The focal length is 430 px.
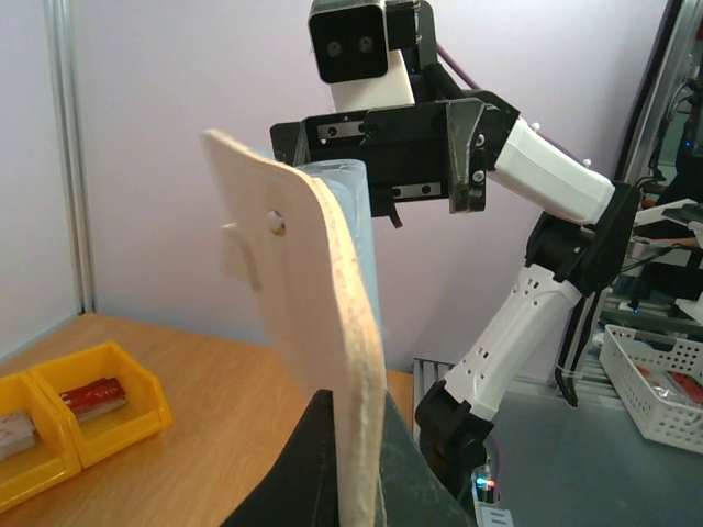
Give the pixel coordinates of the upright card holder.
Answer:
[294, 288]

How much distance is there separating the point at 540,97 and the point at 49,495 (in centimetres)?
88.5

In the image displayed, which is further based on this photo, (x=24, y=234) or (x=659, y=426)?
(x=24, y=234)

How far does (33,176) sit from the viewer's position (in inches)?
30.36

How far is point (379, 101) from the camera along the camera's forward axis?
26.3cm

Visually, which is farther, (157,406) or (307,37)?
(307,37)

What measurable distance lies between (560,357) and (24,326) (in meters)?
1.027

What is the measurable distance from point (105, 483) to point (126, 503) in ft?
0.149

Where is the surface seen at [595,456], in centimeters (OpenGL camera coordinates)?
(39.3, -31.0, -67.5)

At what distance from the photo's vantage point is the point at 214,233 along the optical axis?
85.2 cm

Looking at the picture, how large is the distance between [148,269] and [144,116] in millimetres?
308

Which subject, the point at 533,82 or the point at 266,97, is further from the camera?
the point at 266,97

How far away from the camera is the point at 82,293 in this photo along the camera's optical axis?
92.7 cm

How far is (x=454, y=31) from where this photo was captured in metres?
0.677

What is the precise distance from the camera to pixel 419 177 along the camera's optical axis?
0.910ft

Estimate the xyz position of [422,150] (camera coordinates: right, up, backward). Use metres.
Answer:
(0.046, 0.068, -0.268)

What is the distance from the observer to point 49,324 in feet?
2.832

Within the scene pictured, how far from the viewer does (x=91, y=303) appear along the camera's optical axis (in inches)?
37.16
